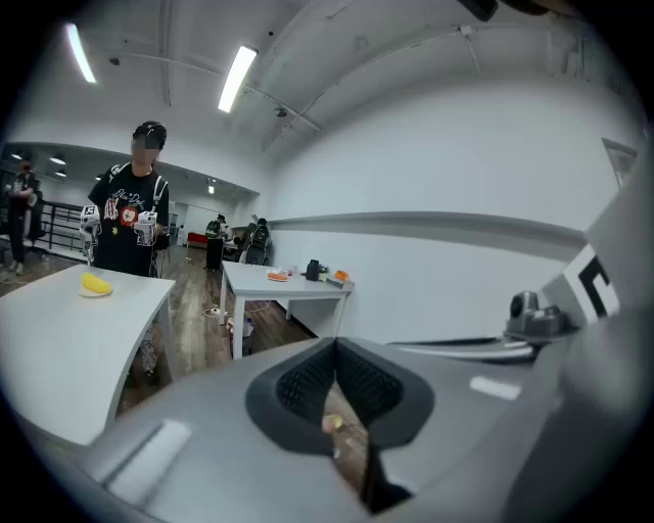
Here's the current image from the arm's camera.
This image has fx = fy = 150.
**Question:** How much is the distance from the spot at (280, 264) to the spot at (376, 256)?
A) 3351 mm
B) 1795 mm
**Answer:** B

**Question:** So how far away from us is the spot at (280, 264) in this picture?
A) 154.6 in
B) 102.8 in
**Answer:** B

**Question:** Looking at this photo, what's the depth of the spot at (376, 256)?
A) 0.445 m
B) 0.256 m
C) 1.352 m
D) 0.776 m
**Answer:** C

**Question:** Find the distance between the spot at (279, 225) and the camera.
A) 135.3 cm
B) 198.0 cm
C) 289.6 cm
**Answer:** C

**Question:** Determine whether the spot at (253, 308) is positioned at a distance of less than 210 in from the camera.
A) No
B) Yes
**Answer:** B

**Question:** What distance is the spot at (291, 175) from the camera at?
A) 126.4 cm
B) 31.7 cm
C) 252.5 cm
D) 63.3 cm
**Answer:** C

